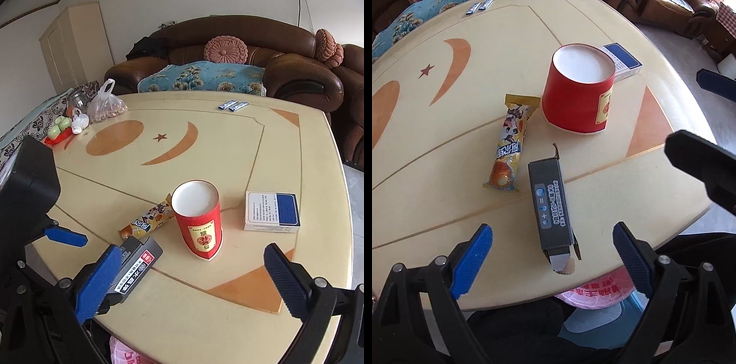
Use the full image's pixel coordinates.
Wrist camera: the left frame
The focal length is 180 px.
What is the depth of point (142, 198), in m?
0.32
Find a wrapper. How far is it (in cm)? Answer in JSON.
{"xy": [148, 223], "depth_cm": 25.6}
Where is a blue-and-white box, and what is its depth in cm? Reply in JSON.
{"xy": [272, 213], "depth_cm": 24.1}
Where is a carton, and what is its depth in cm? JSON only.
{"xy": [139, 264], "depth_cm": 20.7}
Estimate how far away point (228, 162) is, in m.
0.35
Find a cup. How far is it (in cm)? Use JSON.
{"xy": [200, 220], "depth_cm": 18.0}
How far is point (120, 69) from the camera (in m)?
1.16
